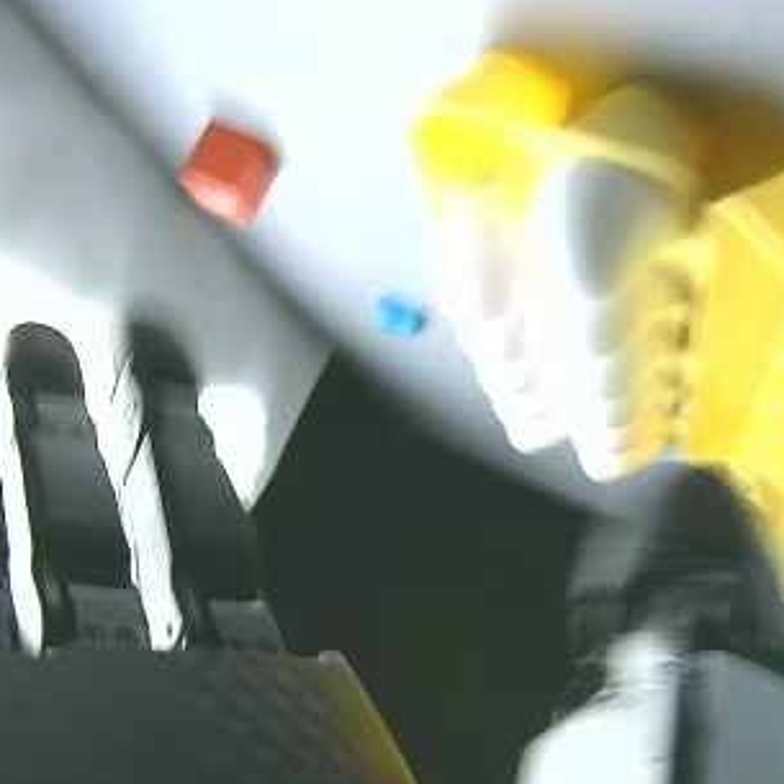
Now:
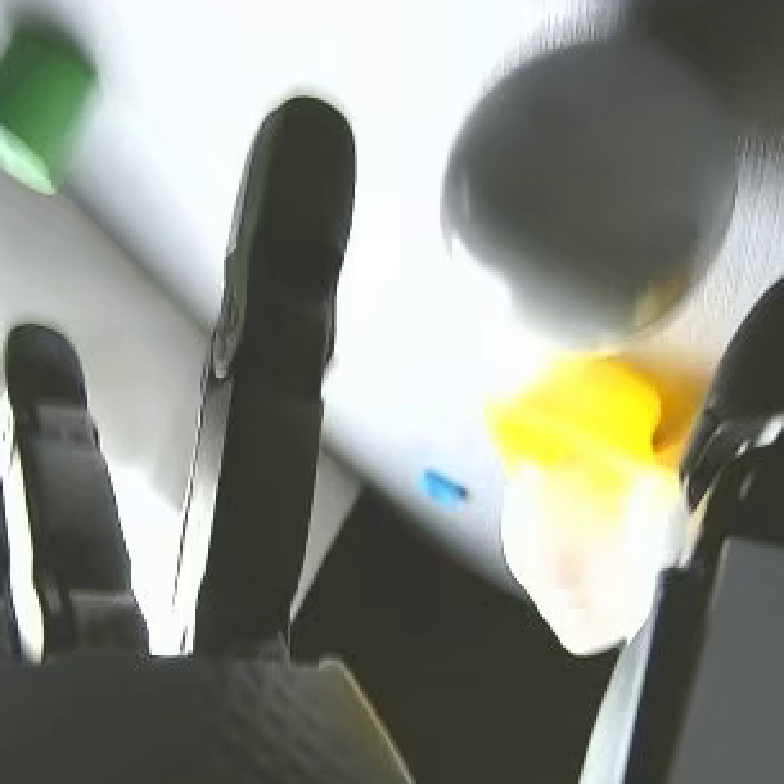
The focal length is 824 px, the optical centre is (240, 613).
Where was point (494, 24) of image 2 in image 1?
out of view
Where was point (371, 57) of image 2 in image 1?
out of view
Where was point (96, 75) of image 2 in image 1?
out of view
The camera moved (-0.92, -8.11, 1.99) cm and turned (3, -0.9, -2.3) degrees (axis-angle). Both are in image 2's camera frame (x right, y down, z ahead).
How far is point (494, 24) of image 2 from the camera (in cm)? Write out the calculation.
Same point in image 1: out of view, so can't triangulate
Estimated depth ≈ 14.1 cm
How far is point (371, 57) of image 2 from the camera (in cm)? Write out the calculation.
Same point in image 1: out of view, so can't triangulate
Estimated depth ≈ 17.1 cm
